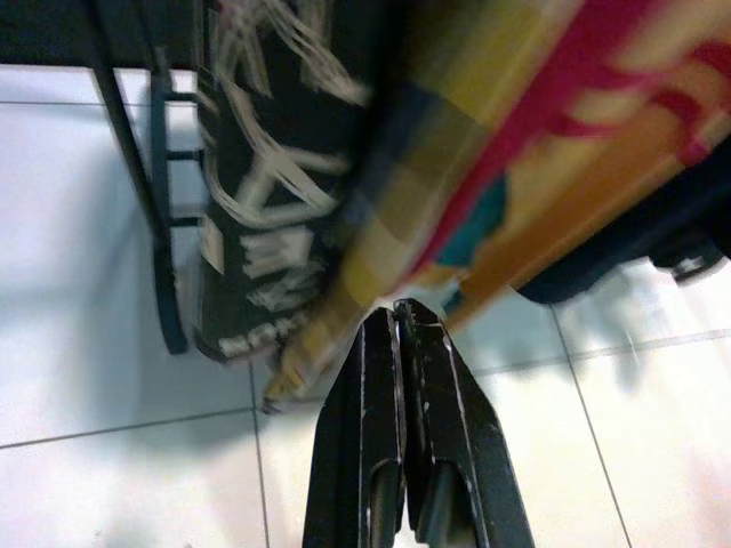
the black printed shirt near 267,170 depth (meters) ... 0.17
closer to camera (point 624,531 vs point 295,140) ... point 295,140
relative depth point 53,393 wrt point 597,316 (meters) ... -0.25
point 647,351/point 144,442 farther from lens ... point 647,351
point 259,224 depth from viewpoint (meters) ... 0.20
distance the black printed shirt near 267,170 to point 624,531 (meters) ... 0.88
